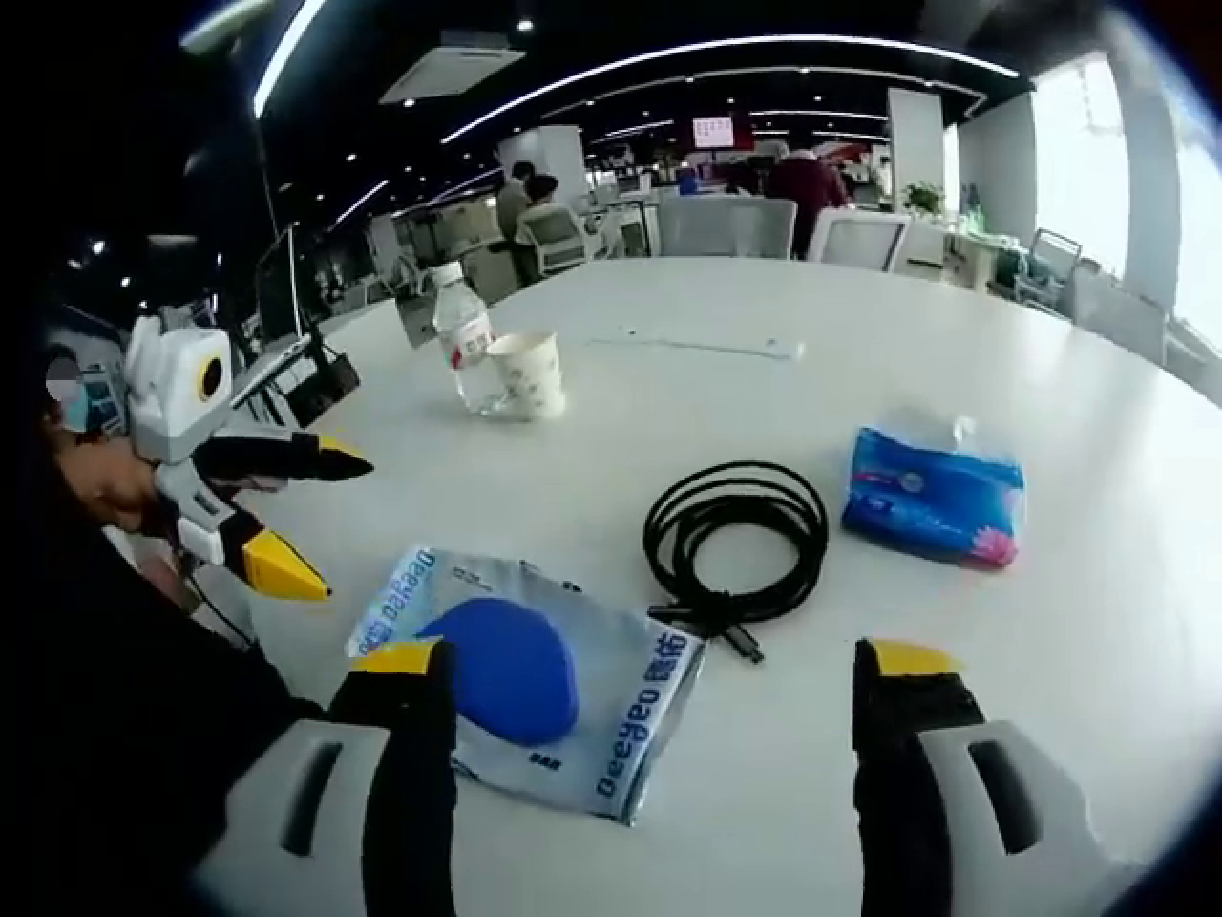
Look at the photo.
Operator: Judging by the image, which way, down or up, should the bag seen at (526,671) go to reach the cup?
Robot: up
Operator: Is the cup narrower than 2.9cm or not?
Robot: no
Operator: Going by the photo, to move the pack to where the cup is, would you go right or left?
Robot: left
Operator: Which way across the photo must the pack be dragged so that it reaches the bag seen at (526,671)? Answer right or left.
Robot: left
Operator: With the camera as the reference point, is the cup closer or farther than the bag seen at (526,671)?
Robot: farther
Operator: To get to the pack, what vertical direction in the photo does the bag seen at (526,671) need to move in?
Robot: up
